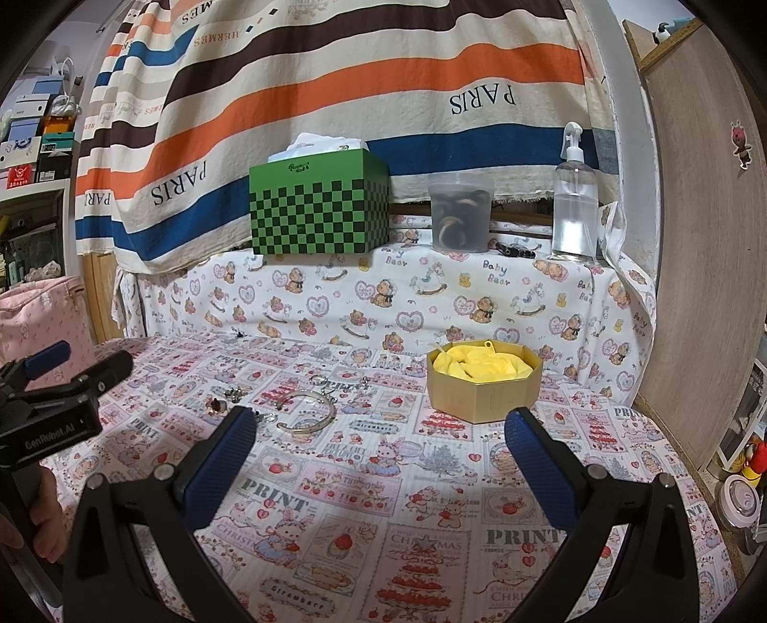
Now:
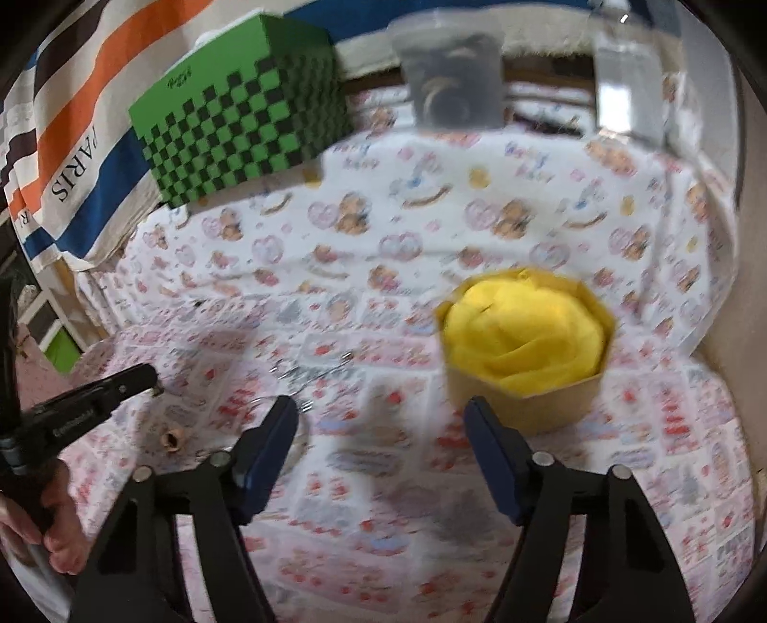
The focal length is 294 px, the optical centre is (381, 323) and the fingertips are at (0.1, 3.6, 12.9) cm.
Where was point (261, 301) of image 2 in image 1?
[298, 343]
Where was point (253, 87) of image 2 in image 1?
[347, 195]
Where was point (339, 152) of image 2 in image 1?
[384, 252]
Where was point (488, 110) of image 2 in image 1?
[477, 240]
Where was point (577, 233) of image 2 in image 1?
[525, 319]
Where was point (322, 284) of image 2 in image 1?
[348, 340]
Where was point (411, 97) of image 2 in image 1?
[432, 225]
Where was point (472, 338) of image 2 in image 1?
[451, 371]
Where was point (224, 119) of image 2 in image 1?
[322, 208]
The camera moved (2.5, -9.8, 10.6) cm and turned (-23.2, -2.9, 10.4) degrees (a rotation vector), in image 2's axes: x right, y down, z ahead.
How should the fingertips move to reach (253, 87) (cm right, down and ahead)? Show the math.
Same point in image 1: (347, 195)
Lens distortion: too large to triangulate
Depth by eye ~ 14.2 cm
Right of the camera ~ -9.0 cm
Down from the camera ~ -16.6 cm
Offset = (right, down, depth) - fingertips = (-9.0, -16.6, 14.2) - (0.1, 3.6, 12.9) = (-9.1, -20.2, 1.3) cm
Between the fingers? no
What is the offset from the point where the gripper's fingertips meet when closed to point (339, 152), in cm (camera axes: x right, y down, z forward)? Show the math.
Same point in image 1: (384, 252)
Lens distortion: too large to triangulate
Depth by eye ~ 20.1 cm
Right of the camera ~ -3.3 cm
Down from the camera ~ -13.4 cm
Offset = (right, down, depth) - fingertips = (-3.3, -13.4, 20.1) - (0.1, 3.6, 12.9) = (-3.4, -17.0, 7.2) cm
Between the fingers? no
